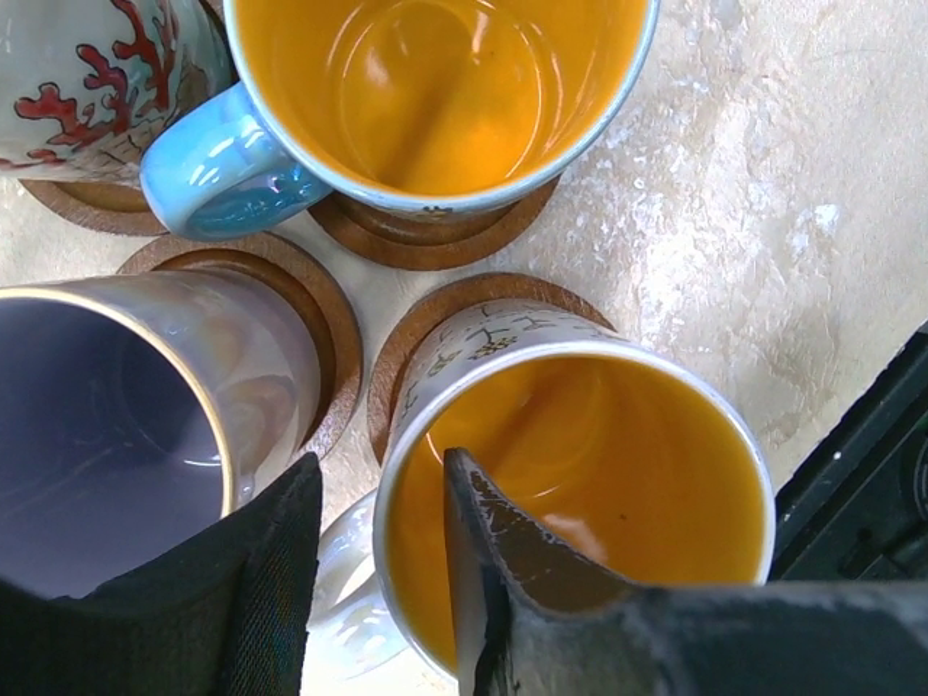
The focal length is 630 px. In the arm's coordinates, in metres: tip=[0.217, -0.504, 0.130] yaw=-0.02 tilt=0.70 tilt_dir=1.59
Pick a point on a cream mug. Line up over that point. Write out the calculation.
Cream mug: at (673, 424)
Where the gripper would land: (407, 384)
Offset right in the image: about 0.072 m
Offset up in the image: about 0.006 m, ignoring height (the point only appears below the landing spot because of the viewpoint)
Image right, in the arm's axes = (cos(yaw), sin(yaw)) = (cos(-0.02), sin(-0.02)) = (1.000, -0.020)
Image up, in the arm's axes = (-sin(yaw), cos(yaw)) = (0.020, 1.000)
Move = offset right * image right + offset up * image up = 0.072 * (1.000, -0.020) + 0.006 * (0.020, 1.000) = (0.072, 0.005) m
Target = tip + move = (0.217, -0.504) + (0.072, 0.005) = (0.289, -0.499) m
Distance to move = sqrt(0.072^2 + 0.005^2) = 0.072 m
Lined up before moving (within 0.02 m)? 0.072 >= 0.02, so no
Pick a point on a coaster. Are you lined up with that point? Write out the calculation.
Coaster: at (258, 254)
Where the gripper would land: (407, 384)
Offset right in the image: about -0.058 m
Offset up in the image: about 0.051 m
Image right, in the arm's axes = (cos(yaw), sin(yaw)) = (cos(-0.02), sin(-0.02)) = (1.000, -0.020)
Image up, in the arm's axes = (-sin(yaw), cos(yaw)) = (0.020, 1.000)
Move = offset right * image right + offset up * image up = -0.058 * (1.000, -0.020) + 0.051 * (0.020, 1.000) = (-0.057, 0.052) m
Target = tip + move = (0.217, -0.504) + (-0.057, 0.052) = (0.160, -0.452) m
Distance to move = sqrt((-0.057)^2 + 0.052^2) = 0.077 m
Lined up (within 0.02 m)? 0.077 >= 0.02, so no
